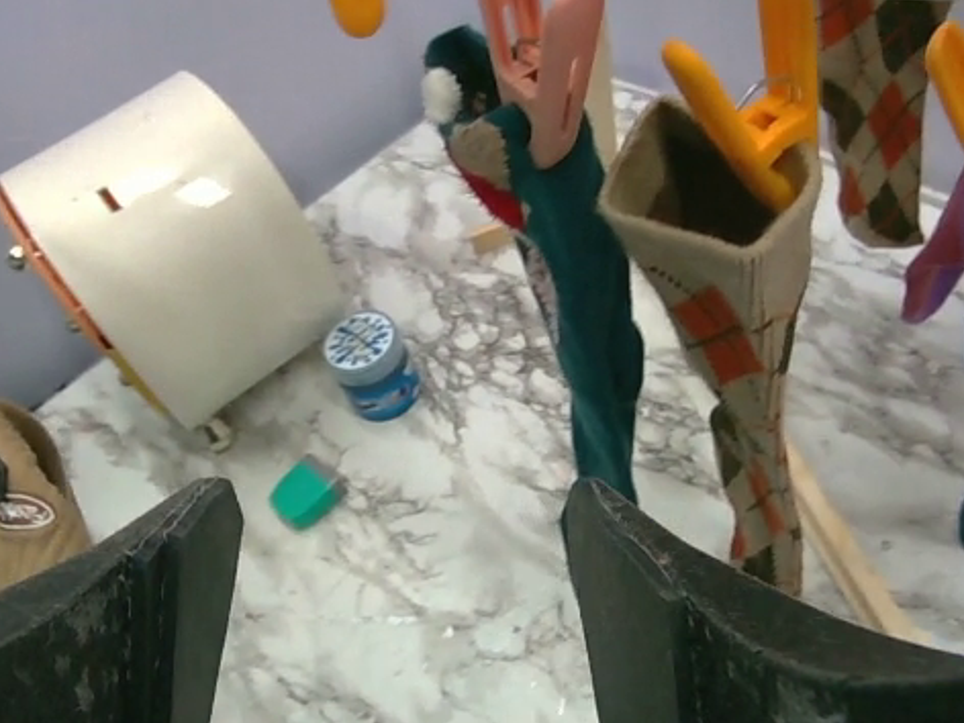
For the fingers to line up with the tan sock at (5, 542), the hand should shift 0.144 m left.
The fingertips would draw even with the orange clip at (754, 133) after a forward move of 0.077 m.
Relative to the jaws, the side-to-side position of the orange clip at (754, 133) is 0.079 m right.
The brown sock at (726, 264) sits 0.093 m from the gripper's fingertips.
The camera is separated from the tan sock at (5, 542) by 0.281 m.
